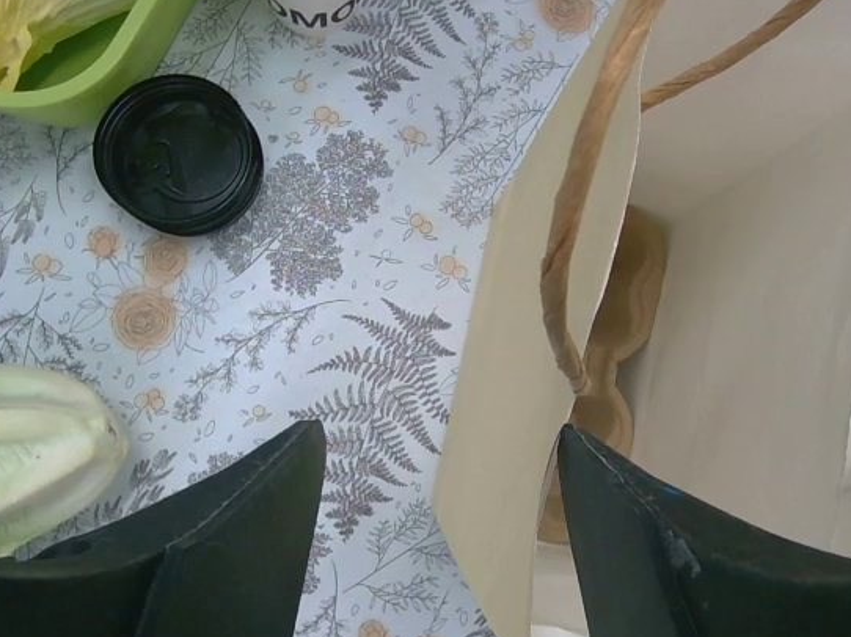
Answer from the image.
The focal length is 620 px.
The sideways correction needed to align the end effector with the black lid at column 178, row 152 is 16.3 cm left.
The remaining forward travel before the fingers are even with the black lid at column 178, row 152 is 25.4 cm.
